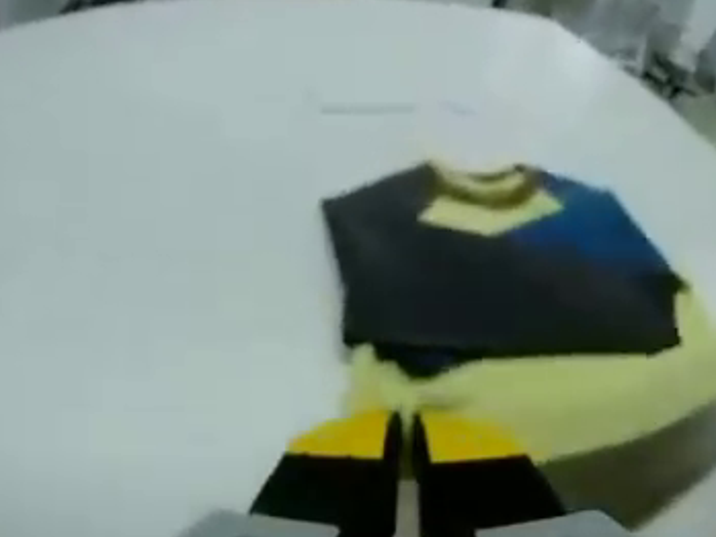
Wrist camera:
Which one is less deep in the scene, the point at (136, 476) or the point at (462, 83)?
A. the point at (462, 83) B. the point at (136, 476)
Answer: B. the point at (136, 476)
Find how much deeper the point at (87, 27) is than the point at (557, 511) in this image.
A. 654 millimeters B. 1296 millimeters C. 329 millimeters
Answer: A. 654 millimeters
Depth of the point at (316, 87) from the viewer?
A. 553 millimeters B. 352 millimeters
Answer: A. 553 millimeters
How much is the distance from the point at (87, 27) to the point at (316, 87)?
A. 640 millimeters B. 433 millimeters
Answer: A. 640 millimeters
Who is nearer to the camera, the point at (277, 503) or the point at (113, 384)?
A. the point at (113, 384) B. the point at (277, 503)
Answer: B. the point at (277, 503)
